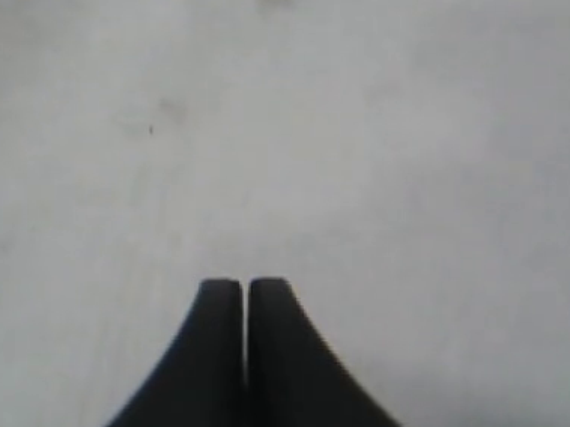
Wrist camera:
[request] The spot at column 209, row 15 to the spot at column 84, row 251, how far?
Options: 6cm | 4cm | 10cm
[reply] 10cm
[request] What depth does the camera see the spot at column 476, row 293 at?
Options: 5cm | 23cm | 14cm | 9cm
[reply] 23cm
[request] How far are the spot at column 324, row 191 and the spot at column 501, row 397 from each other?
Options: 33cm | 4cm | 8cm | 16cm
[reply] 8cm
